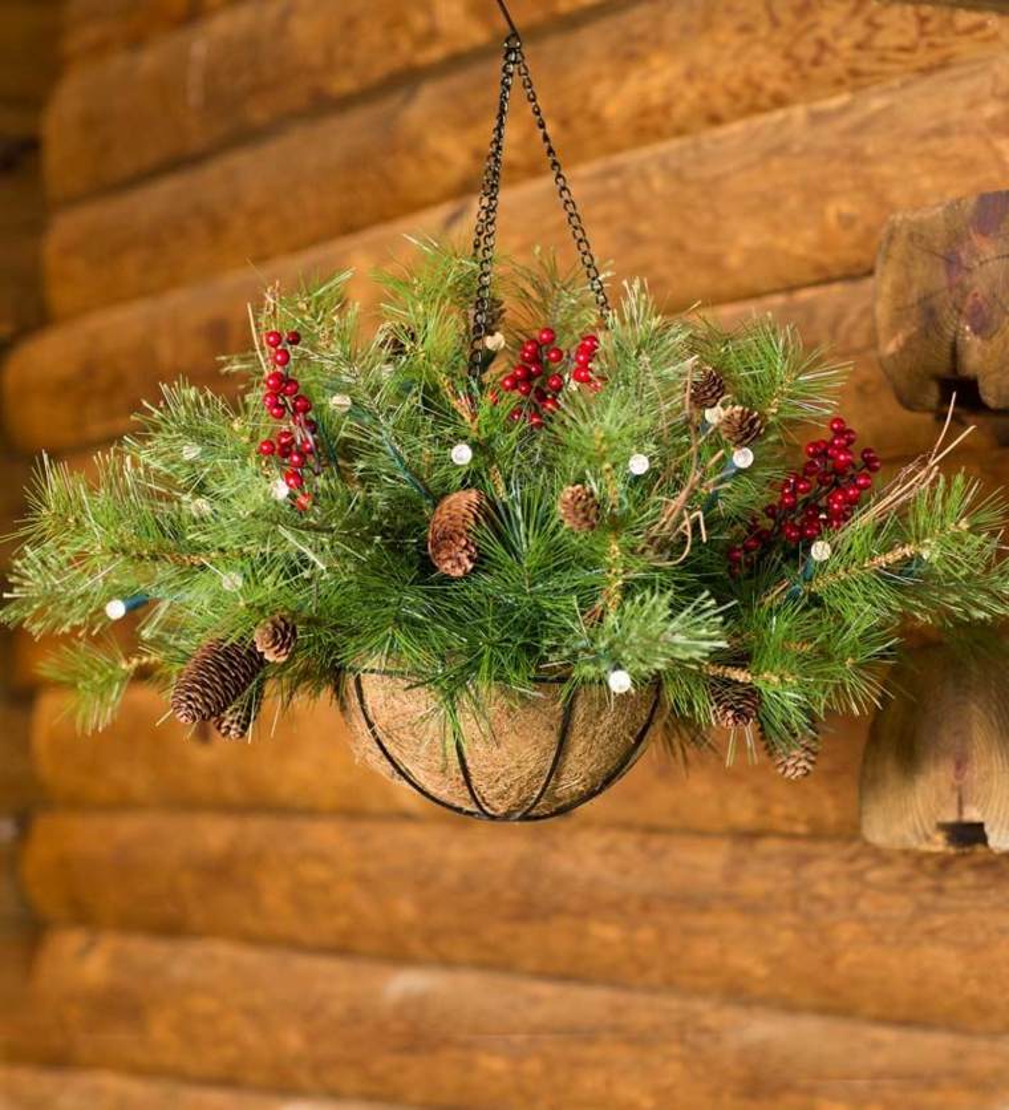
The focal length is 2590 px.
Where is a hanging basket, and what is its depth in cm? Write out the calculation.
Pixel: (501, 745)
Edges: (352, 737), (641, 750)
Size in pixels = sqrt((641 - 352)^2 + (750 - 737)^2) = 289 px
Physical size ≈ 22.4 cm
Depth = focal length * physical size / size in pixels = 2590 * 22.4 / 289 = 200.7 cm
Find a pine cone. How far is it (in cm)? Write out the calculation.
Pixel: (214, 680)
Edges: (175, 714), (252, 647)
Size in pixels = sqrt((252 - 175)^2 + (714 - 647)^2) = 102 px
Physical size ≈ 7.8 cm
Depth = focal length * physical size / size in pixels = 2590 * 7.8 / 102 = 198.1 cm
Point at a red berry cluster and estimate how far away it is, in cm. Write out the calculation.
Pixel: (292, 414)
Edges: (276, 331), (303, 511)
Size in pixels = sqrt((303 - 276)^2 + (511 - 331)^2) = 182 px
Physical size ≈ 14.0 cm
Depth = focal length * physical size / size in pixels = 2590 * 14.0 / 182 = 199.2 cm
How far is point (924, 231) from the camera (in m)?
2.107
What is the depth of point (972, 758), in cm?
211.7
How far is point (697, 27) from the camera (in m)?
2.512
